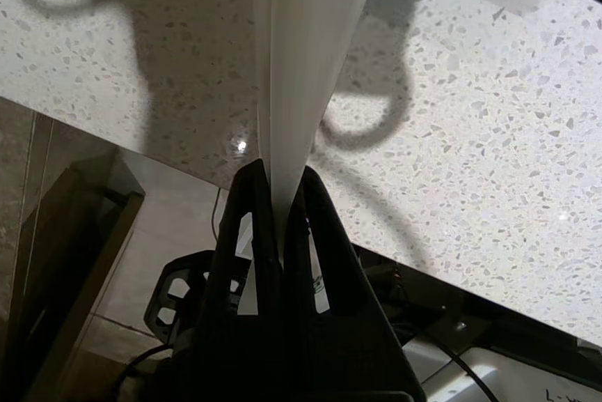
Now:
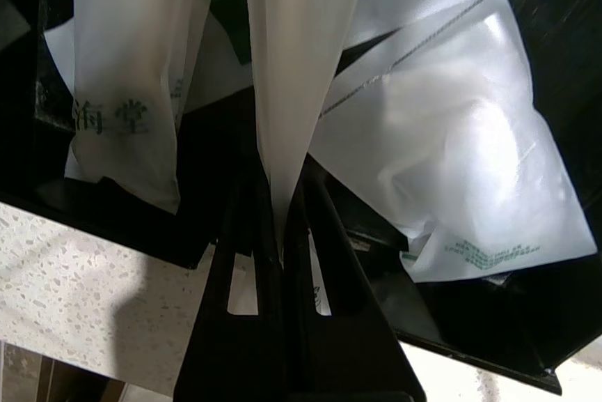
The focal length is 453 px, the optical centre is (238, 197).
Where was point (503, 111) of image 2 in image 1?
out of view
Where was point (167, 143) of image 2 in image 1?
out of view
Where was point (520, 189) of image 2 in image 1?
out of view
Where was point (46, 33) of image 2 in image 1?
out of view
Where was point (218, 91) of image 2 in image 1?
out of view
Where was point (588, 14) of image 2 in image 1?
out of view
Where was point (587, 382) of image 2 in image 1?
out of view
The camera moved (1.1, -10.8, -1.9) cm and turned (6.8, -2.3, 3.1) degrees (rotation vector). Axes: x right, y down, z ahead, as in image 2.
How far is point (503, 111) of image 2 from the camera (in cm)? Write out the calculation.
Match in image 1: out of view, so can't triangulate
Estimated depth ≈ 12.5 cm
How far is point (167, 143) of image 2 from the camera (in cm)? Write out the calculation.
Match in image 1: out of view, so can't triangulate
Estimated depth ≈ 13.2 cm
